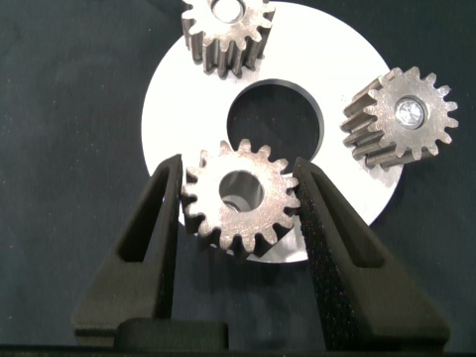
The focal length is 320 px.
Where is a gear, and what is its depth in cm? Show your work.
Pixel: (396, 123)
Endpoints: (387, 74), (409, 161)
Apparent size = √((409 − 387)² + (161 − 74)²) = 90 px
Physical size ≈ 4.0 cm
Distance = focal length × physical size ÷ apparent size = 320 × 4.0 ÷ 90 = 14.2 cm
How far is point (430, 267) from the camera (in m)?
0.17
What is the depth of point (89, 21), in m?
0.18
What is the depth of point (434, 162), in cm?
17.8
